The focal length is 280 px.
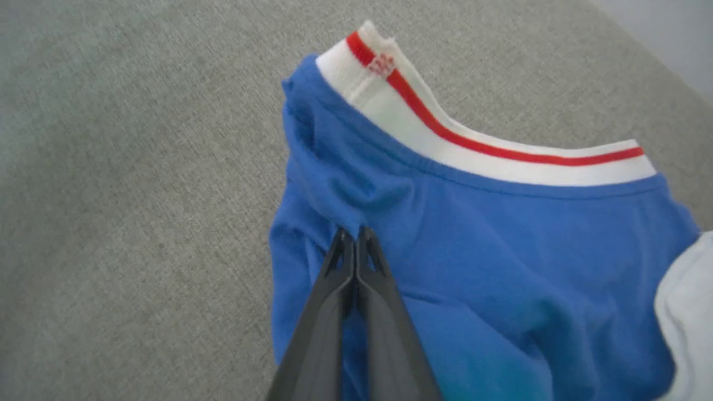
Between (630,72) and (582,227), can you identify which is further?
(630,72)

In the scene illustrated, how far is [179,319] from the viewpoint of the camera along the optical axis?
0.377ft

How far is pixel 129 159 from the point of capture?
133 millimetres

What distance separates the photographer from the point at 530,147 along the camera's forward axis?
0.455ft

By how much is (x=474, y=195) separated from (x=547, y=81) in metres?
0.097

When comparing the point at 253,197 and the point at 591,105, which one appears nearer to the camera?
the point at 253,197

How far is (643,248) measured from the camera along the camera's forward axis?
0.386 ft

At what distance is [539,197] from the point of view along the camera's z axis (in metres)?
0.126

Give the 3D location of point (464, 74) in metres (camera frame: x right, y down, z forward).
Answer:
(0.061, -0.070, 0.153)

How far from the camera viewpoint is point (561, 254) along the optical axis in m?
0.116

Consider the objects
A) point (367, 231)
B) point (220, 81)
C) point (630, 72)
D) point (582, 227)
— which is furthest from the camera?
point (630, 72)

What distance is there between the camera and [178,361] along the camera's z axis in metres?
0.111

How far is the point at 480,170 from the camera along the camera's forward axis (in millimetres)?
129

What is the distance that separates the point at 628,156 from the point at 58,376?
0.943 feet

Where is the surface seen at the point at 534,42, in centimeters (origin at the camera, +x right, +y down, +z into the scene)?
(11.4, -9.9, 17.0)

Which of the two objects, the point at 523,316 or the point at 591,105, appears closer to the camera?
the point at 523,316

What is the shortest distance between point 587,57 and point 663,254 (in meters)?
0.129

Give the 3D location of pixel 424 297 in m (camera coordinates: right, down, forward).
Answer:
(0.027, 0.038, 0.107)

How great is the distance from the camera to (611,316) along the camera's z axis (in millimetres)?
109

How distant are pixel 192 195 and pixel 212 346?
66mm

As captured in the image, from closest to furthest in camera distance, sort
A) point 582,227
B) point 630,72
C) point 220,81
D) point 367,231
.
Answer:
point 367,231
point 582,227
point 220,81
point 630,72

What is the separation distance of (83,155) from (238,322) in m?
0.118

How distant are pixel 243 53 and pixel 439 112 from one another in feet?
0.355
